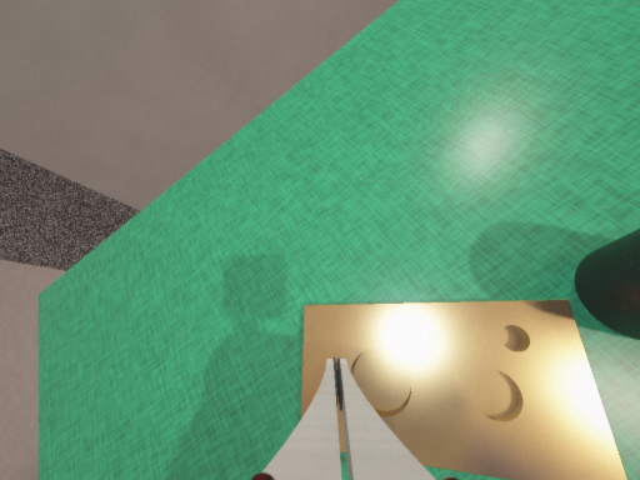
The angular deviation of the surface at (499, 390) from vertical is 90 degrees.
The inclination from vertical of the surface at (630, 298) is 2 degrees.
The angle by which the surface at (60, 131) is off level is 90 degrees.
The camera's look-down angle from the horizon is 63 degrees.
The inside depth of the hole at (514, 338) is 0.9 cm.
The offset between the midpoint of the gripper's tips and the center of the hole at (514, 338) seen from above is 7.8 cm.
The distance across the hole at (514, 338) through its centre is 1.2 cm.
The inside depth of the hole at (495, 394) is 0.5 cm.
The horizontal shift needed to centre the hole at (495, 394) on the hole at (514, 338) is 2.6 cm.
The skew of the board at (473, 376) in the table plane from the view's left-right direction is 1 degree.
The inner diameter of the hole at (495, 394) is 2.0 cm.
